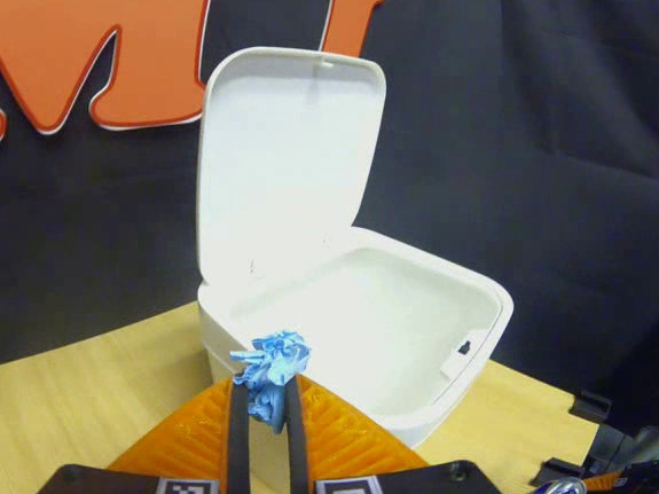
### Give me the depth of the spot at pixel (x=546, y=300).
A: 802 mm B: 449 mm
A

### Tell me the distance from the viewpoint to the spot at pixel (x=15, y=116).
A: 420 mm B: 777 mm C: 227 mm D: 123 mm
C

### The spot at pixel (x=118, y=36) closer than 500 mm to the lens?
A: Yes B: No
A

